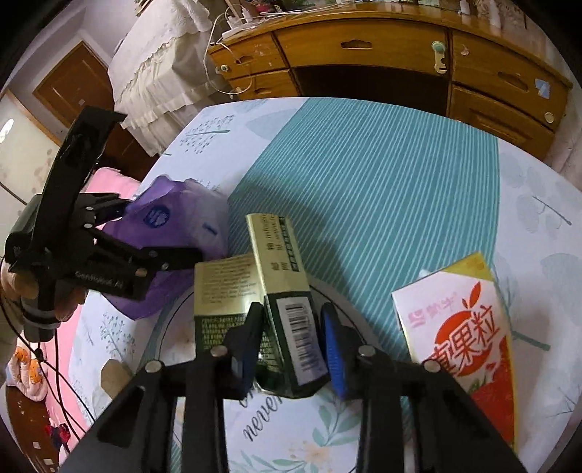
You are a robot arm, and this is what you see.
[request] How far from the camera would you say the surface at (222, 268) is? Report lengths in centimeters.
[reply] 14.4cm.
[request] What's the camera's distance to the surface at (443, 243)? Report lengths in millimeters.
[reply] 126mm.
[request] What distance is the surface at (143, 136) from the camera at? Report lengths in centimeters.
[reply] 139.8cm.
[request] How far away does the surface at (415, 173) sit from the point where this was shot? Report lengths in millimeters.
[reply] 152mm.
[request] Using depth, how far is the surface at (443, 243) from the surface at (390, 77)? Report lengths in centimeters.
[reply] 57.2cm.
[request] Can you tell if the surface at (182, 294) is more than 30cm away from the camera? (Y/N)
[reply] N.
